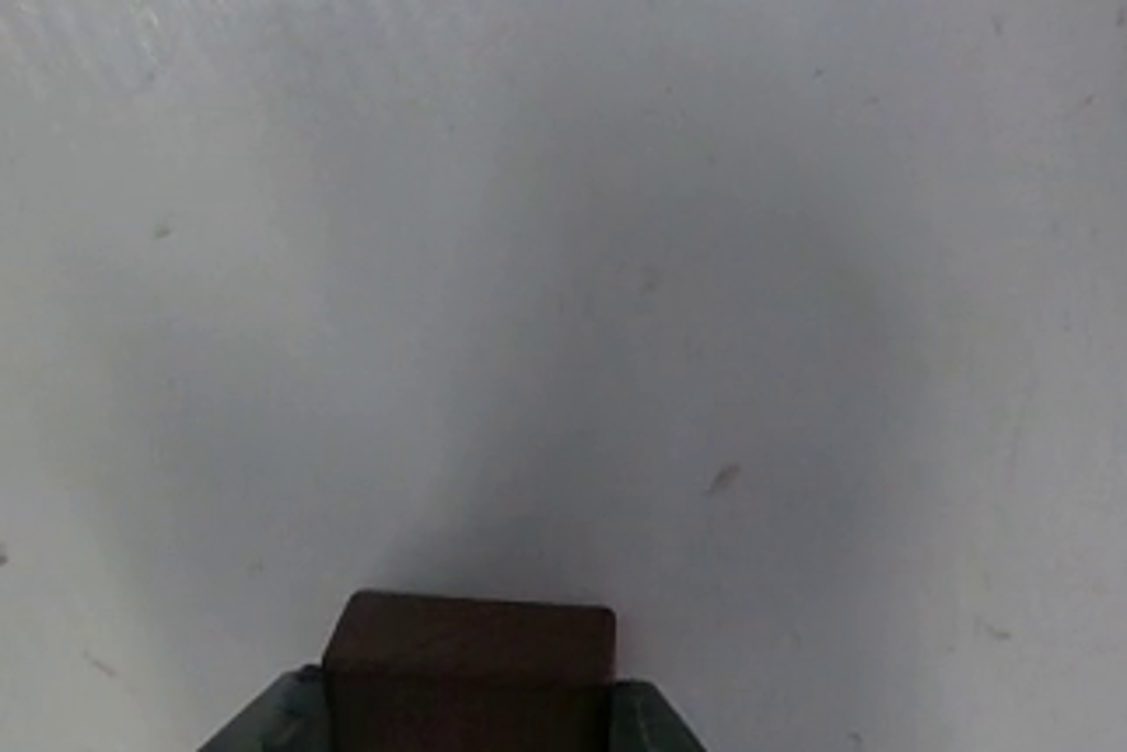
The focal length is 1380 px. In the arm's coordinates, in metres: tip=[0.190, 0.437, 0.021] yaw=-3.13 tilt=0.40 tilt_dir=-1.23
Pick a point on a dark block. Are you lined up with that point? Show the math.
Dark block: at (474, 715)
Where the gripper would land: (469, 708)
Offset right in the picture: about 0.002 m
Offset up in the picture: about 0.004 m
Picture right, in the arm's axes = (cos(yaw), sin(yaw)) = (cos(-3.13), sin(-3.13)) = (-1.000, -0.012)
Picture up, in the arm's axes = (-sin(yaw), cos(yaw)) = (0.012, -1.000)
Move = offset right * picture right + offset up * picture up = 0.002 * (-1.000, -0.012) + 0.004 * (0.012, -1.000) = (-0.002, -0.004) m
Goal = tip + move = (0.190, 0.437) + (-0.002, -0.004) = (0.188, 0.433) m
Length of the move = sqrt((-0.002)^2 + (-0.004)^2) = 0.004 m
Lined up (within 0.02 m)? 0.004 < 0.02, so yes
